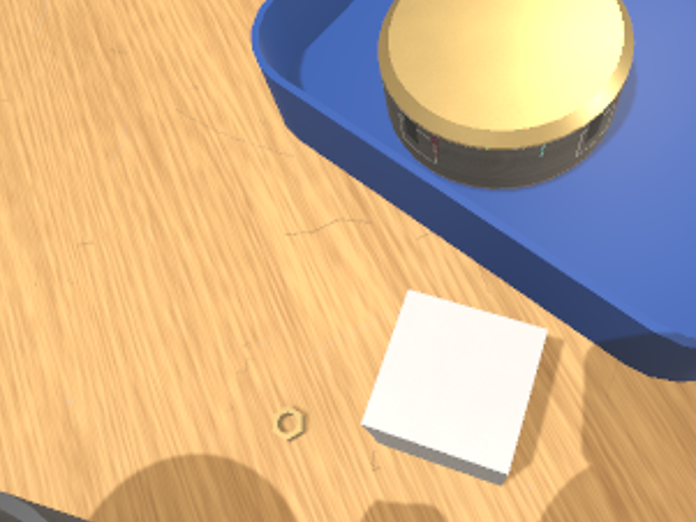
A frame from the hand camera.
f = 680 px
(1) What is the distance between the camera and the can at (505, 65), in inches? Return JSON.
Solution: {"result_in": 8.7}
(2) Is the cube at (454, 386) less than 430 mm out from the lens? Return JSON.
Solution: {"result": true}
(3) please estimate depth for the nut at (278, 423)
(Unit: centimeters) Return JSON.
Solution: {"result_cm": 22.3}
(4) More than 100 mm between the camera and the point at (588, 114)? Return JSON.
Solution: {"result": true}
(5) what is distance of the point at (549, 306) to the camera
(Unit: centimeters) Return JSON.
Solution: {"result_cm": 22.1}
